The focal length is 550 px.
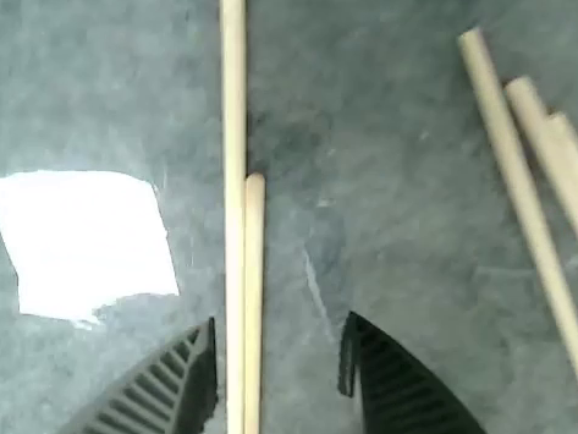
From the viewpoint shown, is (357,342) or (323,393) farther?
(323,393)

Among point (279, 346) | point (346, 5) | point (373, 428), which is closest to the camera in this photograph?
point (373, 428)

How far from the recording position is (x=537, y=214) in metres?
0.15

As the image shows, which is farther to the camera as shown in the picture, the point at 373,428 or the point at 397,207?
the point at 397,207

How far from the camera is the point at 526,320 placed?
0.17 m

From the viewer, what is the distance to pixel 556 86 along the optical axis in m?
0.14

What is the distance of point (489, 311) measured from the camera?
169 mm

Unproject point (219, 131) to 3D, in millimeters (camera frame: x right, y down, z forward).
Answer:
(-18, -22, 143)

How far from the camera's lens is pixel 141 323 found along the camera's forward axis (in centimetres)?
17.2

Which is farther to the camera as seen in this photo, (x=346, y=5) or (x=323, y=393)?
(x=323, y=393)

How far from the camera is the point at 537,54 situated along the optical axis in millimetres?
131

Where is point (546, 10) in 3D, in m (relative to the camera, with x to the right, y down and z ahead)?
(0.056, -0.045, 0.127)

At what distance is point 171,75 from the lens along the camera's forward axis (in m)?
0.14

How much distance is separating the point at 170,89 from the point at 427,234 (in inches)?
3.09

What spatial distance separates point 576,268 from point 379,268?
0.05 meters

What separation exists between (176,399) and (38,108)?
85 mm

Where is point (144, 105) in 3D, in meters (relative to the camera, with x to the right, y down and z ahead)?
(-0.036, -0.028, 0.139)

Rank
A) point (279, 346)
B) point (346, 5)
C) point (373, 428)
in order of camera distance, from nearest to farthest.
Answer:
point (373, 428)
point (346, 5)
point (279, 346)

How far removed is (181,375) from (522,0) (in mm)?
108

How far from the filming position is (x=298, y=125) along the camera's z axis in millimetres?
141

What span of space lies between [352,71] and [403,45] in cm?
1.3

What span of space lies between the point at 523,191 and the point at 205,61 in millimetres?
87

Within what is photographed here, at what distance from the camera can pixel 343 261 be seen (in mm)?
160
